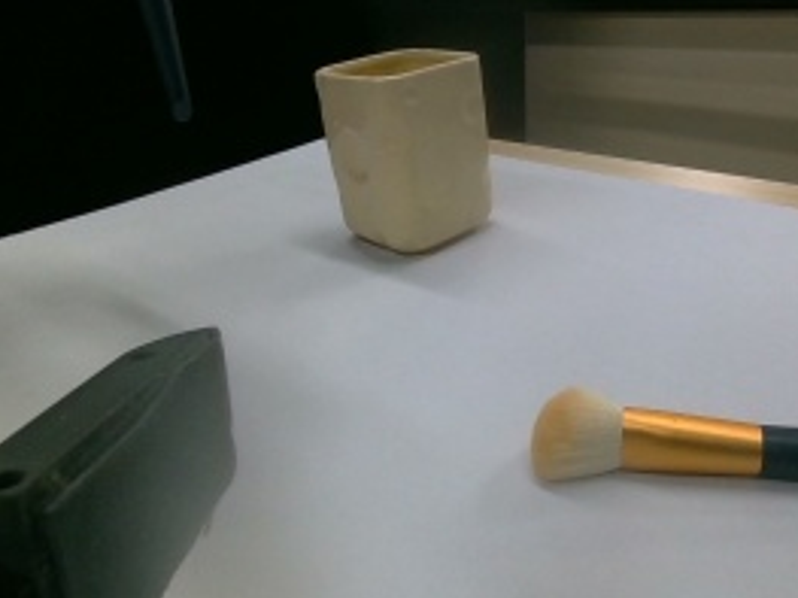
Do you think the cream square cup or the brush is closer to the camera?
The brush
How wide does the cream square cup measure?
95 millimeters
